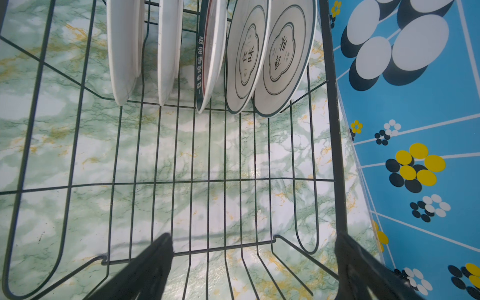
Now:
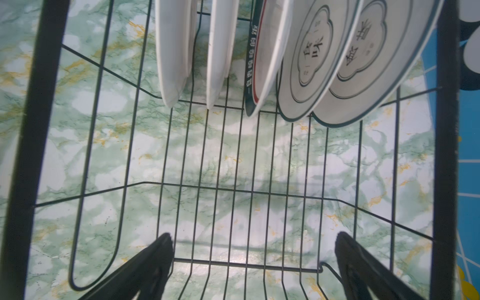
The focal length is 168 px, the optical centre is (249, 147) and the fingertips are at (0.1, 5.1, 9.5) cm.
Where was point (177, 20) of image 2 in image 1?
[126, 25]
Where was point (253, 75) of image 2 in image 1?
[202, 78]
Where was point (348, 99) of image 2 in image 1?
[277, 95]
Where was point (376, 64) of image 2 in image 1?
[291, 68]
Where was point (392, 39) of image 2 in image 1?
[298, 50]
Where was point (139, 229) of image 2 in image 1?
[86, 239]
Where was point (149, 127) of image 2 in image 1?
[95, 130]
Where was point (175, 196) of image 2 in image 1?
[128, 198]
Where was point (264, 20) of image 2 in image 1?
[208, 32]
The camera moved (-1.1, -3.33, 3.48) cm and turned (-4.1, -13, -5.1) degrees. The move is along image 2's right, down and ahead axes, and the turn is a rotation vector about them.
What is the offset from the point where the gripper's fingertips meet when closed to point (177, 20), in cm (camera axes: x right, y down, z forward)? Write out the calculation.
Same point in image 1: (126, 25)
Lens distortion: small
Without the rotation = (126, 25) rotated by (4.1, 13, 5.1) degrees = (183, 14)
Parallax in x = 183 - 177 = 6 px, too small to triangulate
Estimated depth ~ 14.9 cm
Right of the camera ~ -6.4 cm
Down from the camera ~ -10.5 cm
Offset = (right, down, depth) - fingertips = (-6.4, -10.5, 14.9) - (0.1, 5.1, 9.5) = (-6.5, -15.6, 5.4) cm
Between the fingers? no
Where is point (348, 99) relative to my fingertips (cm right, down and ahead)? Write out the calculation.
Same point in image 1: (277, 95)
Lens distortion: small
Without the rotation = (277, 95) rotated by (4.1, 13, 5.1) degrees = (325, 82)
Parallax in x = 325 - 348 = -23 px
Pixels from centre = 325 - 249 = 76 px
Depth = (focal length * move right - pixels from centre * move ahead) / parallax = (168 * (-1.1) - 76 * 3.48) / (-23) = (-184.8 - 264.48) / (-23) = -449.28 / (-23) = 19.5 cm
Right of the camera ~ 11.4 cm
Down from the camera ~ -5.1 cm
Offset = (right, down, depth) - fingertips = (11.4, -5.1, 19.5) - (0.1, 5.1, 9.5) = (11.3, -10.2, 10.0) cm
Between the fingers? no
